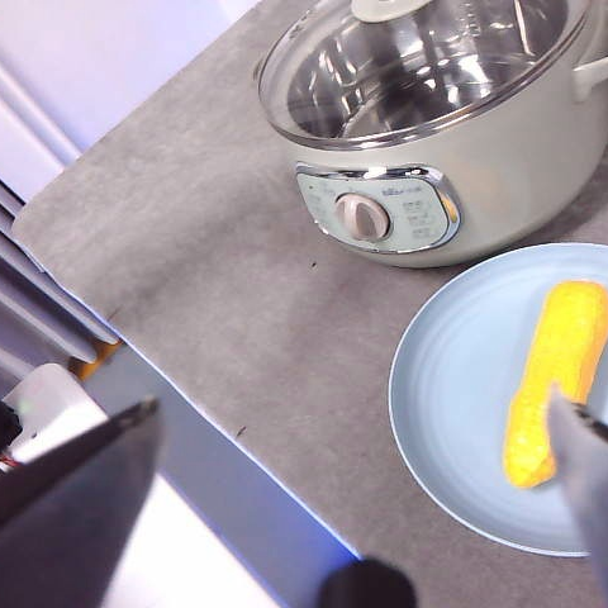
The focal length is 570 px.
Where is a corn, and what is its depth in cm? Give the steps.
Position in the image: (578, 316)
Opposite edges: (519, 485), (589, 282)
Size in pixels = sqrt((589 - 519)^2 + (485 - 282)^2) = 215 px
Real size: about 12.7 cm
Depth = focal length * real size / size in pixels = 570 * 12.7 / 215 = 33.7 cm
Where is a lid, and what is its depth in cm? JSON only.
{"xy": [366, 72], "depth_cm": 48.8}
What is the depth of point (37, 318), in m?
1.474
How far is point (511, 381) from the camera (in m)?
0.360
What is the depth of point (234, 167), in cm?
63.3
